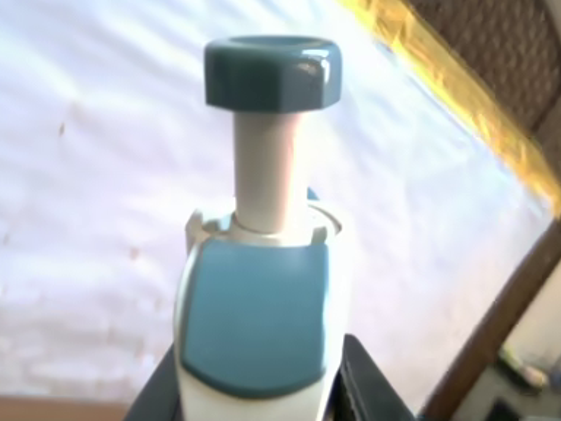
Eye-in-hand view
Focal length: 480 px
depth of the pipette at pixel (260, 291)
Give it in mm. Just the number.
69

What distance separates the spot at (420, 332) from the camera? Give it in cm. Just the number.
107.6

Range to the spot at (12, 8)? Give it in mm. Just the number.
439

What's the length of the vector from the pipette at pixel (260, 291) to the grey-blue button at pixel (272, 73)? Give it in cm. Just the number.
3.1

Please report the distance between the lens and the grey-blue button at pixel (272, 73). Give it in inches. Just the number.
2.6

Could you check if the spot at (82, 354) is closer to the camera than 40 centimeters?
No

